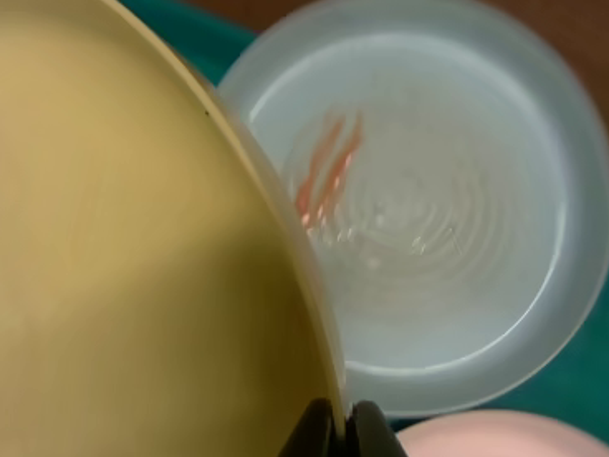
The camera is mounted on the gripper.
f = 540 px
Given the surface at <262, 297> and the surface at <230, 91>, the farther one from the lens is the surface at <230, 91>.
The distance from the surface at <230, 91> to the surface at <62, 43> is 11 cm.
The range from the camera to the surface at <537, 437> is 22 cm.
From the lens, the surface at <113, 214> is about 13 cm away.
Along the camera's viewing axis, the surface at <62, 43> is 13 cm out.
